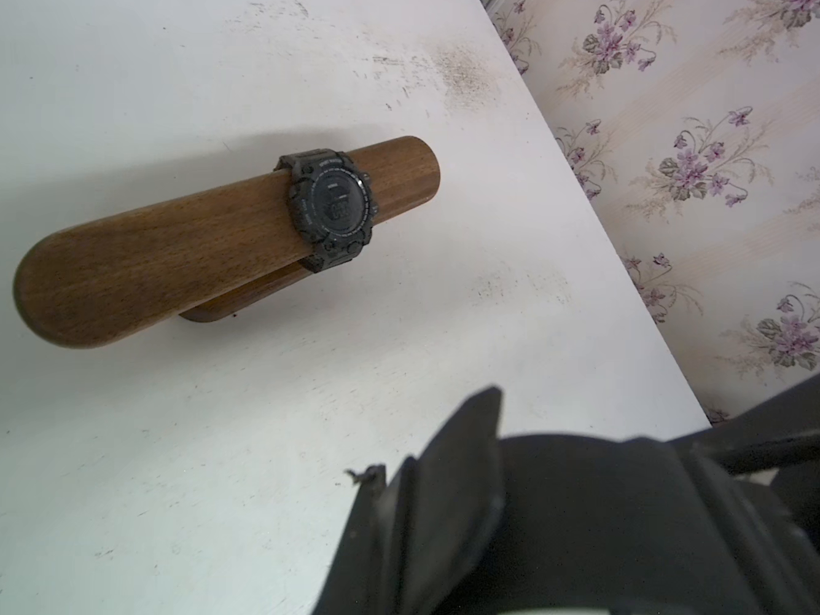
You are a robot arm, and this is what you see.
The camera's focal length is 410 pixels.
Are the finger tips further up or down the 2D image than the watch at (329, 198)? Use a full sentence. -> In the 2D image, the finger tips appear further down.
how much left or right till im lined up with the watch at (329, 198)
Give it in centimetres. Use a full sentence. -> The arm's lateral step to align the jaws with the watch at (329, 198) is 4.2 cm left.
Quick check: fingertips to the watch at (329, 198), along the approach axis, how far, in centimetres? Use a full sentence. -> Looking down the gripper's axis, the fingertips are behind the watch at (329, 198) by 16.2 cm.
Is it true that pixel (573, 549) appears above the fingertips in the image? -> No.
